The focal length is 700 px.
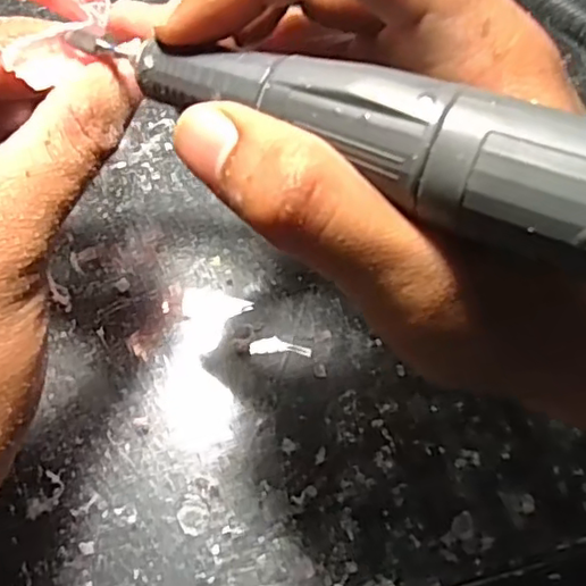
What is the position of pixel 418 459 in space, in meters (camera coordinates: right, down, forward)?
(0.038, 0.051, 0.229)

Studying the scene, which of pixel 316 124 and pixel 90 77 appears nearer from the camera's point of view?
pixel 316 124

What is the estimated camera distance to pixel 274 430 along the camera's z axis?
23.1 cm

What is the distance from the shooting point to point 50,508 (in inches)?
8.46

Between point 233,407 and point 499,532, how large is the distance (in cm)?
8.7

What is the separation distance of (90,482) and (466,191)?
15.4 cm

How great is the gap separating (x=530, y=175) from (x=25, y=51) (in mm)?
120

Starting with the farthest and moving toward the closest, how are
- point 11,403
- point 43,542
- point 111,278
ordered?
point 111,278
point 43,542
point 11,403

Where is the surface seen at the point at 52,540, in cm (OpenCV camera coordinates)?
(-7.3, 7.4, 21.1)

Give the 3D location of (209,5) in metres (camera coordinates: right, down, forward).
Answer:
(-0.017, -0.059, 0.137)

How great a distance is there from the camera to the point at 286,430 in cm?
23.1

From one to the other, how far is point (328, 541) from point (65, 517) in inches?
3.15

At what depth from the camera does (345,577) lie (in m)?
0.215

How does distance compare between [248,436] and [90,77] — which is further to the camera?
[248,436]

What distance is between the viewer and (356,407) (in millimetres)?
234

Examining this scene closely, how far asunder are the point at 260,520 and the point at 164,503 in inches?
1.18

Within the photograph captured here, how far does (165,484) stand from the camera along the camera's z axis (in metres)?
0.220

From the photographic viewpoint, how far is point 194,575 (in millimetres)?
211

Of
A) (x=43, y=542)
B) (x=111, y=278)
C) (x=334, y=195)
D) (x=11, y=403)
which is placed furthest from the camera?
(x=111, y=278)

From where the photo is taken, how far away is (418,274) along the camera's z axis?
0.444 feet

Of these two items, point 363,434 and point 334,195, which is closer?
point 334,195

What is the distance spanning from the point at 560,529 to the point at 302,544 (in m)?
0.077

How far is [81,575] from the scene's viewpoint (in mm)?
208
